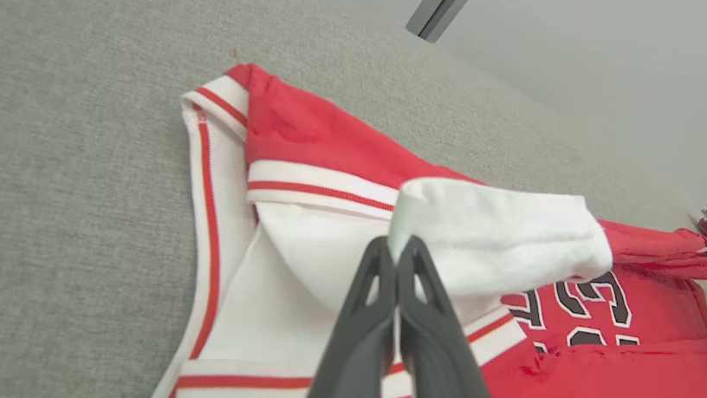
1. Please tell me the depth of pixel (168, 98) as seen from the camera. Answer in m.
Around 0.213m.
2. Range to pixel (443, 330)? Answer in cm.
Its depth is about 7.4cm.
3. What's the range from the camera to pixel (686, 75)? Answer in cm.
That's 77.8cm.
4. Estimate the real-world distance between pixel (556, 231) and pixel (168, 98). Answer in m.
Close to 0.182m.
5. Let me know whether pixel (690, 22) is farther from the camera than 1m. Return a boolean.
false
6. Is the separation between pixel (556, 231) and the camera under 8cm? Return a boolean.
false
